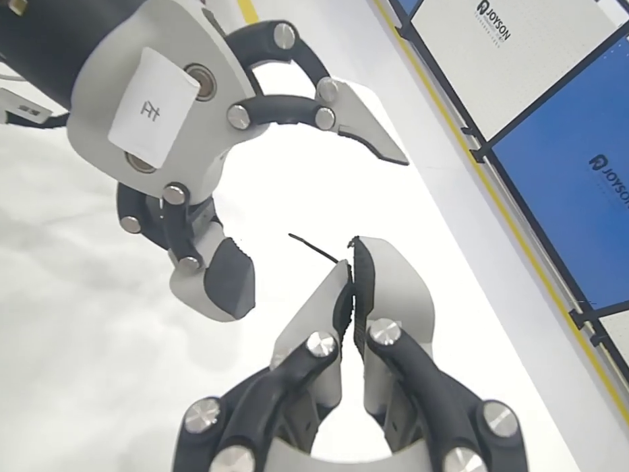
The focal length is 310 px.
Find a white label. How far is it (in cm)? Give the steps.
Pixel: (160, 94)
Endpoints: (132, 153), (174, 63)
Span in pixels = √((174 - 132)² + (153 - 63)²) = 99 px
Actual span ≈ 3.7 cm
Depth = focal length × actual span / span in pixels = 310 × 3.7 / 99 = 11.6 cm
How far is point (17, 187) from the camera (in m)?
0.234
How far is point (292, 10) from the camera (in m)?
1.780
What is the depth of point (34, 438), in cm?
18.4
